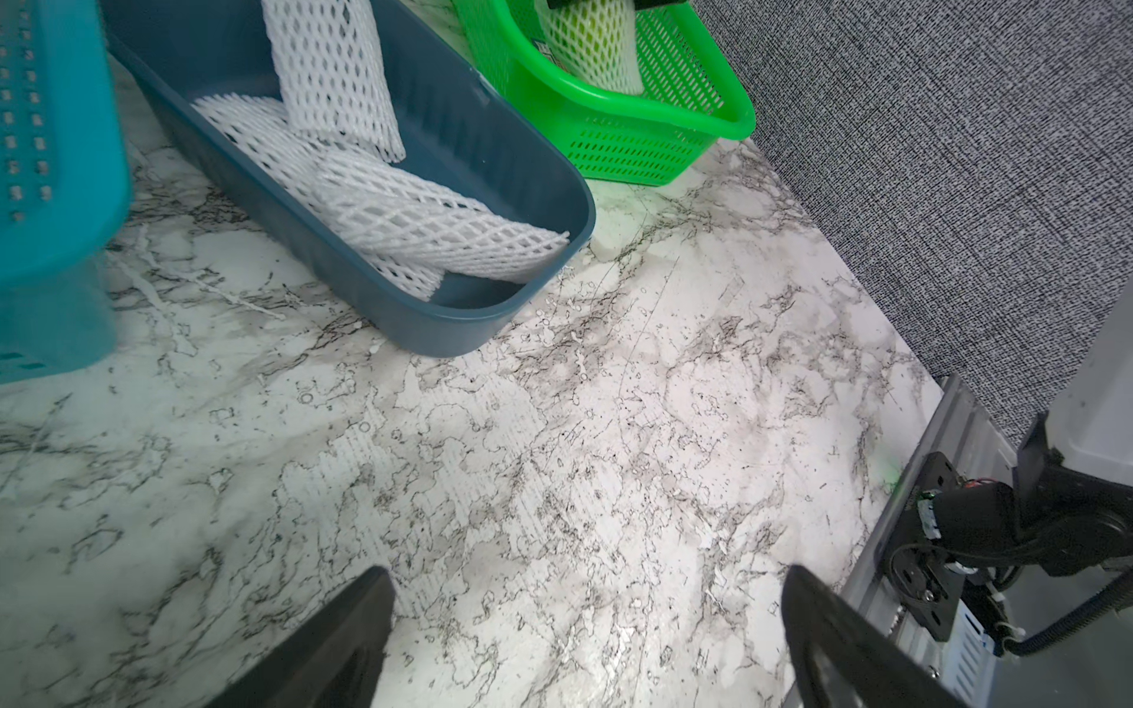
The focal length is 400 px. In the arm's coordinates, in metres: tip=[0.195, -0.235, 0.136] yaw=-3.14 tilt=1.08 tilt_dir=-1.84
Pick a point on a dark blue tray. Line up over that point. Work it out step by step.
Dark blue tray: at (195, 48)
Spot straight below the gripper: (463, 600)
Gap right in the picture ≈ -0.190 m
Gap up in the picture ≈ 0.244 m
Picture right, in the arm's axes = (cos(yaw), sin(yaw)) = (cos(-3.14), sin(-3.14)) = (-1.000, -0.002)
Picture up, in the arm's axes = (-sin(yaw), cos(yaw)) = (0.002, -1.000)
Move = gap right × picture right + gap up × picture up = -0.190 × (-1.000, -0.002) + 0.244 × (0.002, -1.000) = (0.190, -0.244) m
New position = tip + move = (0.195, -0.235) + (0.190, -0.244) = (0.385, -0.479) m
Distance to move = √(0.190² + (-0.244)²) = 0.309 m
Already lined up (within 0.02 m)? 0.309 ≥ 0.02, so no
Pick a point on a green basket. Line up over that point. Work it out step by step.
Green basket: at (631, 138)
Spot straight below the gripper: (463, 600)
Gap right in the picture ≈ 0.077 m
Gap up in the picture ≈ 0.309 m
Picture right, in the arm's axes = (cos(yaw), sin(yaw)) = (cos(-3.14), sin(-3.14)) = (-1.000, -0.002)
Picture up, in the arm's axes = (-sin(yaw), cos(yaw)) = (0.002, -1.000)
Move = gap right × picture right + gap up × picture up = 0.077 × (-1.000, -0.002) + 0.309 × (0.002, -1.000) = (-0.076, -0.309) m
New position = tip + move = (0.195, -0.235) + (-0.076, -0.309) = (0.119, -0.544) m
Distance to move = √((-0.076)² + (-0.309)²) = 0.318 m
Already lined up (within 0.02 m)? 0.318 ≥ 0.02, so no
